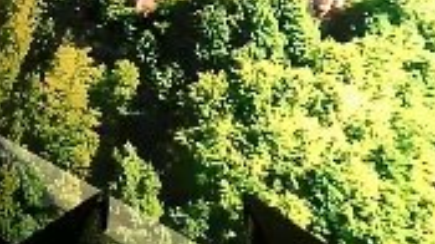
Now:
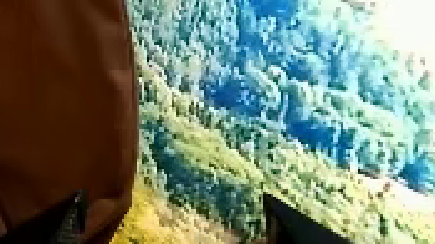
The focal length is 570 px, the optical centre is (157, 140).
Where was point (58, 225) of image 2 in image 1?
on the gripper
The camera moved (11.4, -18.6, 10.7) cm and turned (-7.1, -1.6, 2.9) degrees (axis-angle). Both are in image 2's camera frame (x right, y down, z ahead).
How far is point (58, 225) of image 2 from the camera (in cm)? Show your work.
Same point in image 1: it moves with the camera, so can't triangulate
Estimated depth ≈ 14.0 cm
